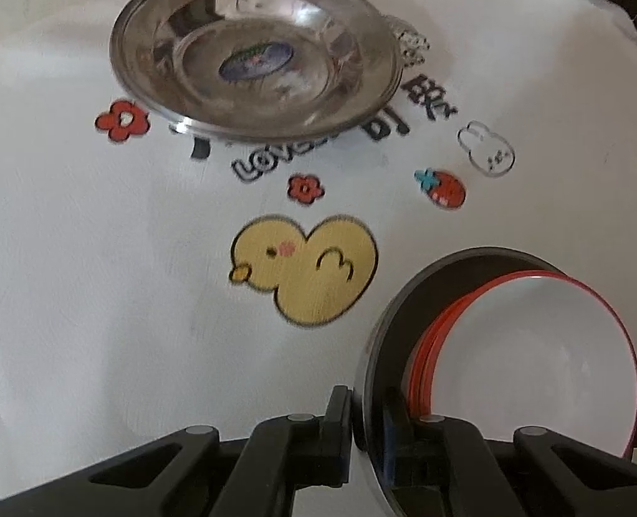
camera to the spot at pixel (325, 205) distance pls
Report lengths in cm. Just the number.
23.3
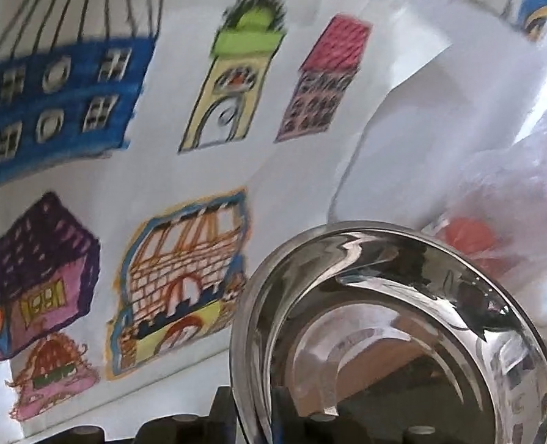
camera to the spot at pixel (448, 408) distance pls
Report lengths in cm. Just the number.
17.7
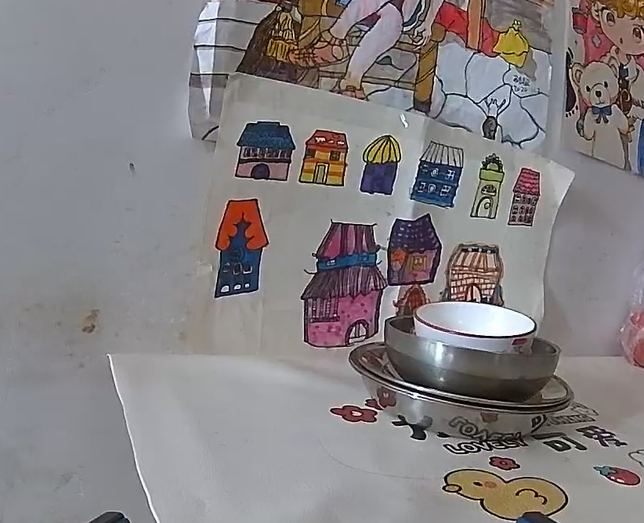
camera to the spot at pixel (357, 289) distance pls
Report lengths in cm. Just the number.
52.1
